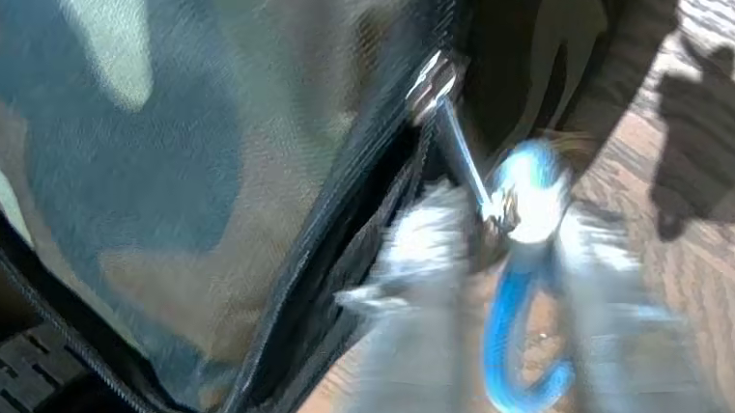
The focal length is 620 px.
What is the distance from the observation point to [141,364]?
0.22 metres

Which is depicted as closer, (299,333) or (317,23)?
(317,23)

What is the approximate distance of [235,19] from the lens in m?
0.15

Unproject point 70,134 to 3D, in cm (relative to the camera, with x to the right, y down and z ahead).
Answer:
(-8.3, -2.0, 19.0)

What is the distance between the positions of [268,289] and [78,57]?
0.08 m

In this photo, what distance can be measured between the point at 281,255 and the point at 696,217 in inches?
8.71

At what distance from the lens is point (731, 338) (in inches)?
11.67

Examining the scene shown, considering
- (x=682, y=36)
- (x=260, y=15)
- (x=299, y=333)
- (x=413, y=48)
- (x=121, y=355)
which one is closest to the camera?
(x=413, y=48)

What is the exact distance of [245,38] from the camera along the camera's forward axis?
0.15 meters

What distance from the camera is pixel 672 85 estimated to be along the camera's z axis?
0.27m

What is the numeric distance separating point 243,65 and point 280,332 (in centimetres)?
7.3

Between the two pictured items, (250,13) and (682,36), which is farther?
(682,36)

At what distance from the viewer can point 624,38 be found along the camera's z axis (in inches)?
10.87

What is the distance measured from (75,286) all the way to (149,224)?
0.05 metres

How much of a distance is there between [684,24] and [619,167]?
0.07 m

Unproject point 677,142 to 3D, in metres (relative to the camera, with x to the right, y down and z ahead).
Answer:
(0.148, -0.031, 0.282)

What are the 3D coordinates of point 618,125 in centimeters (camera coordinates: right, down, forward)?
(12.2, -4.0, 29.3)

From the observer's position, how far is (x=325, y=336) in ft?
0.59

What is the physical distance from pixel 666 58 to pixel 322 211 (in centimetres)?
20.4

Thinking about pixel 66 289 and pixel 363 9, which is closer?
pixel 363 9

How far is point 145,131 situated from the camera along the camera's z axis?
6.95 inches

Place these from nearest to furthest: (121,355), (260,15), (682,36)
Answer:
(260,15)
(121,355)
(682,36)

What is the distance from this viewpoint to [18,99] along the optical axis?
196 millimetres
